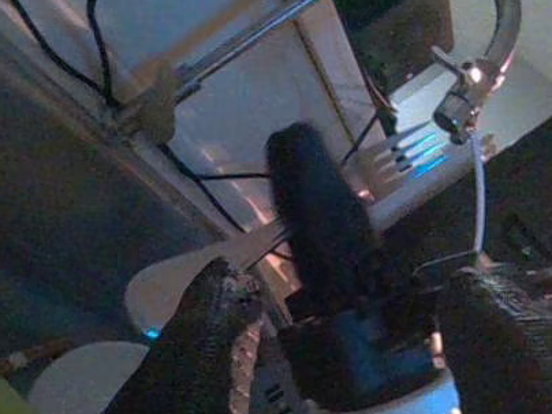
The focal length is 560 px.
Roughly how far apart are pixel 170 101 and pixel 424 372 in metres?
0.354

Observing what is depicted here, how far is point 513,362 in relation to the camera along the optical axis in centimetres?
7.2

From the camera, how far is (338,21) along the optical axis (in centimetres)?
56.4

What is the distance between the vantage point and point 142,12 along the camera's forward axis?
0.511 metres

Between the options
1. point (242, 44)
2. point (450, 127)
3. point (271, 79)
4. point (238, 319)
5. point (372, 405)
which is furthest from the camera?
point (271, 79)

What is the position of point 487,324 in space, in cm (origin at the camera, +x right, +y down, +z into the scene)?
(3.2, 1.8, 8.1)

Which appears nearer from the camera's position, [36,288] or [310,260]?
[310,260]

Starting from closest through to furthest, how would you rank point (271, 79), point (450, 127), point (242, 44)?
point (450, 127), point (242, 44), point (271, 79)

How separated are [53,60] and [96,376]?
0.880ft

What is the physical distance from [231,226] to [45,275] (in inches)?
9.15

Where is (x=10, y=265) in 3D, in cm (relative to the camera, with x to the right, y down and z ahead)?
(-22.9, 5.2, 48.4)

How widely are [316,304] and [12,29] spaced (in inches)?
13.31

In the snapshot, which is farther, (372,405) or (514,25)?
(514,25)

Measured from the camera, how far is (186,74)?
0.490 meters

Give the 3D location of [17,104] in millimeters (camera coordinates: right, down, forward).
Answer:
(-190, -74, 420)

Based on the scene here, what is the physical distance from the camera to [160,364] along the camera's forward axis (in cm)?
7.3

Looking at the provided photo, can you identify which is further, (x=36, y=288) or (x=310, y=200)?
(x=36, y=288)

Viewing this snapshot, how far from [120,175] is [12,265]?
0.396ft

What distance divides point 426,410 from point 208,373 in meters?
0.137

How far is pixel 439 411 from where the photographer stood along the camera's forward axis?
0.185m

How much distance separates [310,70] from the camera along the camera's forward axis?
0.625 m

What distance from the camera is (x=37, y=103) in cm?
43.2

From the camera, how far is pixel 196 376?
7.0cm
